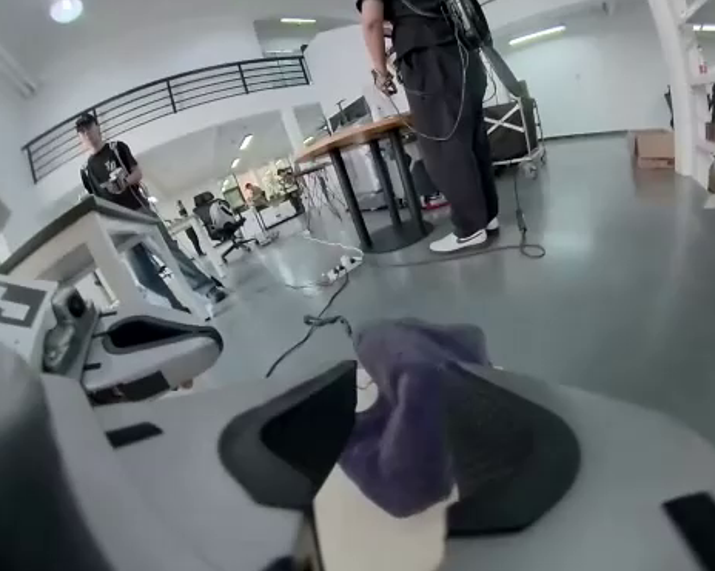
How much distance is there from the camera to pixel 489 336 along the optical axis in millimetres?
656

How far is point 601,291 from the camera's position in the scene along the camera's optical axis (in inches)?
21.14

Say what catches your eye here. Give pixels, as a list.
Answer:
- beige lid (369, 545)

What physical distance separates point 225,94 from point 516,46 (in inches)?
239.32

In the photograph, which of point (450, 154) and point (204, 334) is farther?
point (450, 154)

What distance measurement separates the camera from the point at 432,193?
6.198ft

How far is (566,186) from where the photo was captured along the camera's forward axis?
1.267 m

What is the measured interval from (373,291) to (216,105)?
206.20 inches

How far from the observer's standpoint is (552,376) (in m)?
0.459

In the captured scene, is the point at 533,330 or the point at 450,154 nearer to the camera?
the point at 533,330

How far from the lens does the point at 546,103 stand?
2.749 m

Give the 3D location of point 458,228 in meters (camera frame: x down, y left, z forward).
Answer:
(-0.278, -0.502, 1.059)

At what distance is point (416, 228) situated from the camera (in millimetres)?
1517

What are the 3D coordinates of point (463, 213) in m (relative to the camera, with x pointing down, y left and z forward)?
(-0.335, -0.495, 0.980)

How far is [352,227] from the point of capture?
2.332m

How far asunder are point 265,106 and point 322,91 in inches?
50.38

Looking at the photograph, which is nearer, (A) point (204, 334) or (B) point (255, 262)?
(A) point (204, 334)

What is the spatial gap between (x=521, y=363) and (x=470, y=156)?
83.2cm
